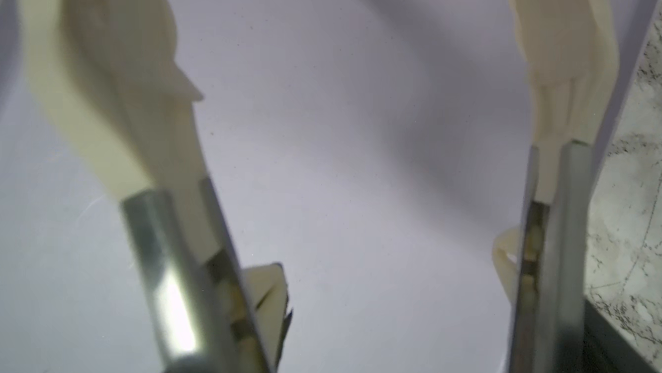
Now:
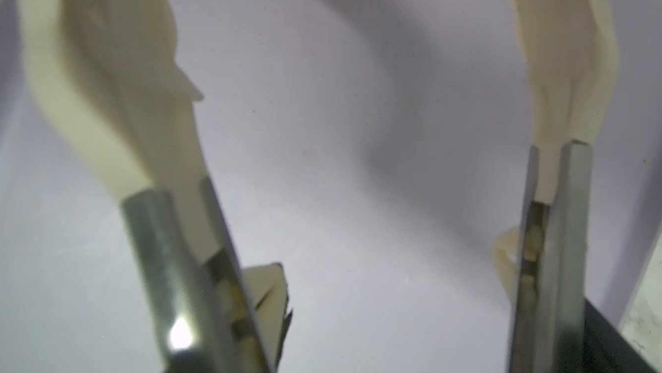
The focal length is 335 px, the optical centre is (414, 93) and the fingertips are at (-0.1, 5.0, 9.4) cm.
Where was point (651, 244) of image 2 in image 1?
[603, 162]
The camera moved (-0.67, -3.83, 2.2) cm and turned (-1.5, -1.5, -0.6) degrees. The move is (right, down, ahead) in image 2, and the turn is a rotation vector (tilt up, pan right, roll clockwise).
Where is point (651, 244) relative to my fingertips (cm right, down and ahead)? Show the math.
Match in image 1: (603, 162)
Lens distortion: small
Corrected for the turn = (603, 162) rotated by (1.5, 1.5, 0.6) degrees = (613, 156)
Shift in y = 156 - 244 = -88 px
Pixels from centre = 156 - 93 = 63 px
Depth = (focal length * move down - pixels from centre * move ahead) / shift = (335 * (-3.83) - 63 * 2.2) / (-88) = (-1283.05 - 138.6) / (-88) = -1421.65 / (-88) = 16.2 cm
Right of the camera: about 11.6 cm
Down from the camera: about 6.8 cm
From the fingertips = (right, down, depth) - fingertips = (11.6, 6.8, 16.2) - (-0.1, 5.0, 9.4) = (11.7, 1.8, 6.8) cm
Between the fingers? no
